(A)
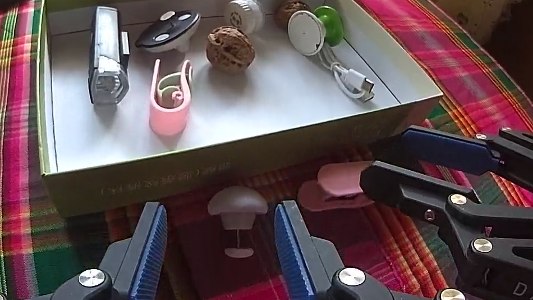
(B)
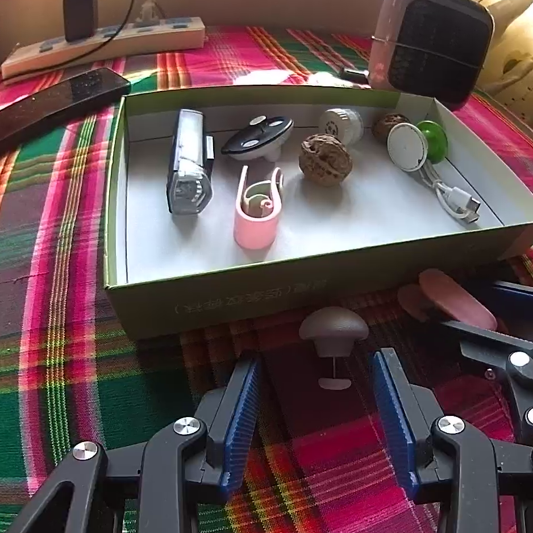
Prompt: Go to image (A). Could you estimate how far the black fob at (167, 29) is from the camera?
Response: 0.216 m.

